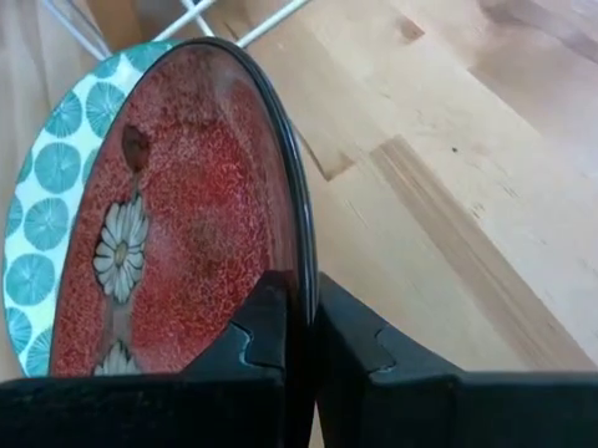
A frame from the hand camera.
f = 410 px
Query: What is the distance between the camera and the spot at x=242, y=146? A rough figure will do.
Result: Looks like 127 mm.
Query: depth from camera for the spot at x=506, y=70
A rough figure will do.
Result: The depth is 193 mm.
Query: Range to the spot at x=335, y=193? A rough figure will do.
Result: Estimated at 204 mm.
